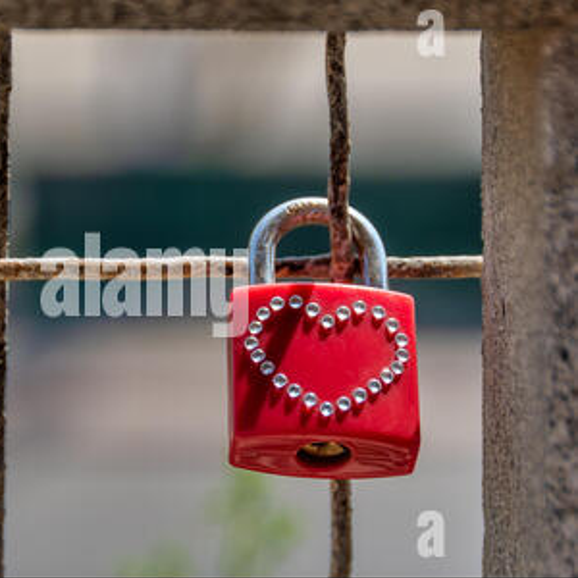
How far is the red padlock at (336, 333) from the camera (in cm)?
50.2
